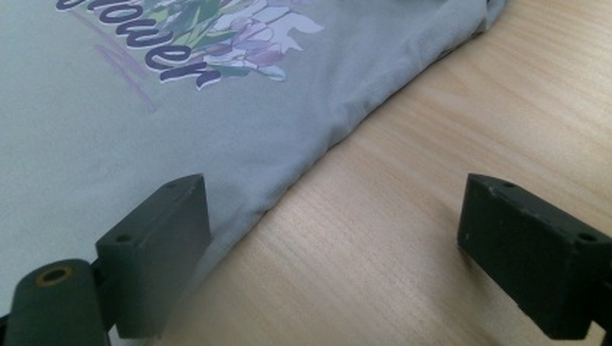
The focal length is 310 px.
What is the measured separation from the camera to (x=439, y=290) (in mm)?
94

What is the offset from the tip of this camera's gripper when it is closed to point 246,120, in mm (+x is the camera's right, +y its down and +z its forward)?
(-32, -27, 12)

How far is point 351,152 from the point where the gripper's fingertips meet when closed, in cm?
1.7

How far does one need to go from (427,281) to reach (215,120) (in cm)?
9.5

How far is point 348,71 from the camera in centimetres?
13.5

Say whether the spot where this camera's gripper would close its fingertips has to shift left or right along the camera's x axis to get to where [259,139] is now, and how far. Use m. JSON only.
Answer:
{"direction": "left", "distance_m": 0.026}

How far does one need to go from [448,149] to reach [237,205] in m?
0.080

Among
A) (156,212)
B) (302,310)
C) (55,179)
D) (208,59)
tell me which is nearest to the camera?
(156,212)

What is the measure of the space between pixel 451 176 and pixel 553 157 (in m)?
0.040

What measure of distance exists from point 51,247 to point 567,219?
14.2cm

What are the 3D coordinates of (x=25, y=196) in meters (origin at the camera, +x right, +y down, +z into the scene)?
(-0.100, 0.009, 0.111)

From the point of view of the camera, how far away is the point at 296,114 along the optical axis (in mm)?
124

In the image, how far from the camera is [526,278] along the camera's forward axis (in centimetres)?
6.7

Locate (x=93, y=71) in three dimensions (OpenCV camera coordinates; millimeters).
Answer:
(-95, -45, 140)

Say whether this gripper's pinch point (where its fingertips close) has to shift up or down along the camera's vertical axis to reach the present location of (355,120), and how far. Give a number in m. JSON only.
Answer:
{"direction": "up", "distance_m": 0.027}

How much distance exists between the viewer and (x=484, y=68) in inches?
5.40

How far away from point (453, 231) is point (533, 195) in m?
0.033

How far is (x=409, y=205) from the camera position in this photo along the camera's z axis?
0.352 feet

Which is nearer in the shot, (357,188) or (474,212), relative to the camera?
(474,212)

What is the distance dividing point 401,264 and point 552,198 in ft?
0.194

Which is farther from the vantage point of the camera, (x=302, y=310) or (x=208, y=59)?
(x=208, y=59)

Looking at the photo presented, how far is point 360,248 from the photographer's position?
0.100m

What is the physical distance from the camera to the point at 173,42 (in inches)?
5.80

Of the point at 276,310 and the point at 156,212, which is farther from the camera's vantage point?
the point at 276,310

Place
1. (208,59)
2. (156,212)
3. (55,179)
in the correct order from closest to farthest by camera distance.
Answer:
(156,212)
(55,179)
(208,59)

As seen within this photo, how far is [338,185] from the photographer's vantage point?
0.366ft

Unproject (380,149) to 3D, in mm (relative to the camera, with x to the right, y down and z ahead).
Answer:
(28, -9, 118)
